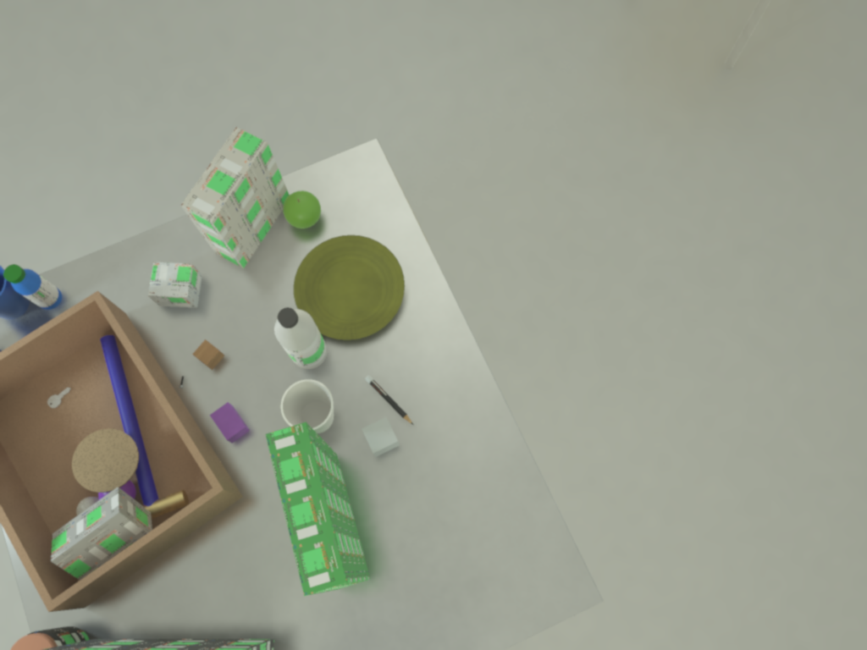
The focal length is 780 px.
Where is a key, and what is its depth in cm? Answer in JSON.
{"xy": [57, 399], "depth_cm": 135.9}
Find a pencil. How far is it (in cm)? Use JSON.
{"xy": [388, 399], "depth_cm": 134.7}
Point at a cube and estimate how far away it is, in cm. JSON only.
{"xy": [208, 355], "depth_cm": 135.0}
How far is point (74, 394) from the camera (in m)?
1.364
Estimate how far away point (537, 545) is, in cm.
128.1
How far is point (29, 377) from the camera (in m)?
1.360
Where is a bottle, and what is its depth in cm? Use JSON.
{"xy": [300, 338], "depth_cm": 123.1}
